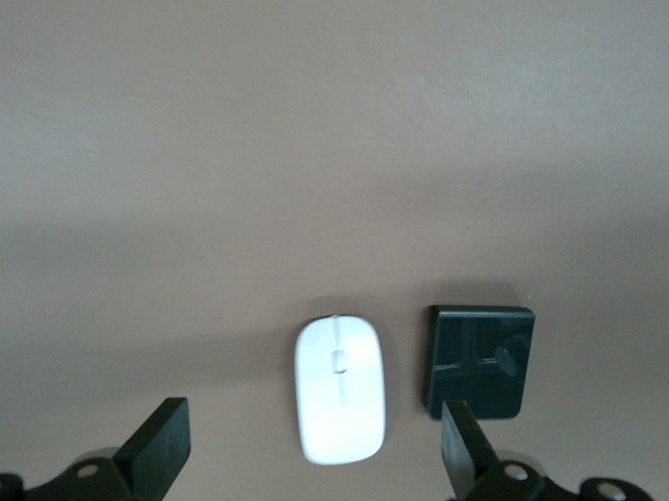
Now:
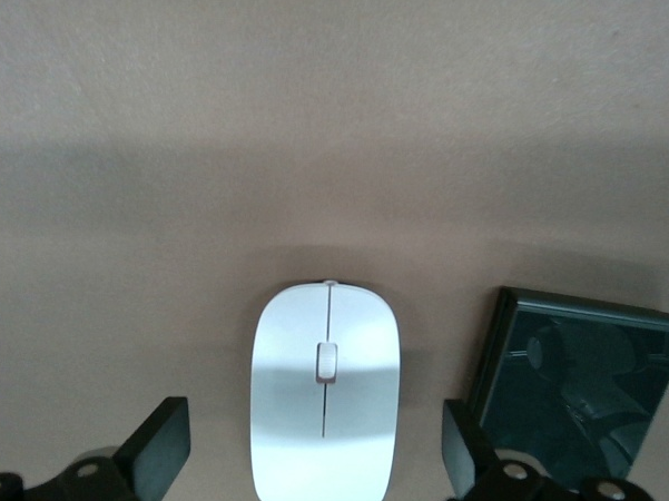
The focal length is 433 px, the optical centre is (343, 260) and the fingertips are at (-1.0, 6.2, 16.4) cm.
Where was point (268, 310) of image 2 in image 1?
[302, 336]
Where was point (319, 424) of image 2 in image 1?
[338, 399]
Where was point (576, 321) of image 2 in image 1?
[474, 319]
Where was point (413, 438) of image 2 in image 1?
[394, 407]
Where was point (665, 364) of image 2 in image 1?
[524, 340]
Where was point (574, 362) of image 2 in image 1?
[477, 344]
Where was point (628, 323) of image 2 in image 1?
[502, 317]
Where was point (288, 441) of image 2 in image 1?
[322, 412]
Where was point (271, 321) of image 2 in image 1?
[303, 343]
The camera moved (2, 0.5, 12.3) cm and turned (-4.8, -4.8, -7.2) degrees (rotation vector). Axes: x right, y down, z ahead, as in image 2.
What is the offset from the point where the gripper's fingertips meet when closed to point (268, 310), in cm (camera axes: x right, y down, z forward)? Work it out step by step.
Same point in image 1: (302, 336)
Lens distortion: small
With the camera's turn undone = (302, 336) rotated by (4.8, 4.8, 7.2) degrees = (332, 295)
Shift in x = 332 − 268 = 64 px
Pixels from centre = 332 − 343 = -11 px
Depth = (focal length × move right − pixels from centre × move ahead) ÷ shift = (433 × 2 − (-11) × 12.3) ÷ 64 = (866 − (-135.3)) ÷ 64 = 1001.3 ÷ 64 = 15.6 cm
Right of the camera = (x − centre x) × depth ÷ focal length = (268 − 343) × 15.6 ÷ 433 = -2.7 cm
Down from the camera = (y − centre y) × depth ÷ focal length = (310 − 260) × 15.6 ÷ 433 = 1.8 cm
From the fingertips = (right, down, depth) − fingertips = (-2.7, 1.8, 15.6) − (-1.0, 6.2, 16.4) = (-1.7, -4.4, -0.8) cm
Between the fingers? no
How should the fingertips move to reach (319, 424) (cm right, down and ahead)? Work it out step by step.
Same point in image 1: (338, 399)
Lens distortion: small
With the camera's turn undone = (338, 399) rotated by (4.8, 4.8, 7.2) degrees = (359, 361)
Shift in y = 361 − 424 = -63 px
Pixels from centre = 361 − 260 = 101 px
Depth = (focal length × move down − pixels from centre × move ahead) ÷ shift = (433 × 0.5 − 101 × 12.3) ÷ (-63) = (216.5 − 1242.3) ÷ (-63) = -1025.8 ÷ (-63) = 16.3 cm
Right of the camera = (x − centre x) × depth ÷ focal length = (319 − 343) × 16.3 ÷ 433 = -0.9 cm
Down from the camera = (y − centre y) × depth ÷ focal length = (424 − 260) × 16.3 ÷ 433 = 6.2 cm
From the fingertips = (right, down, depth) − fingertips = (-0.9, 6.2, 16.3) − (-1.0, 6.2, 16.4) = (0.1, 0.0, -0.1) cm
Between the fingers? yes
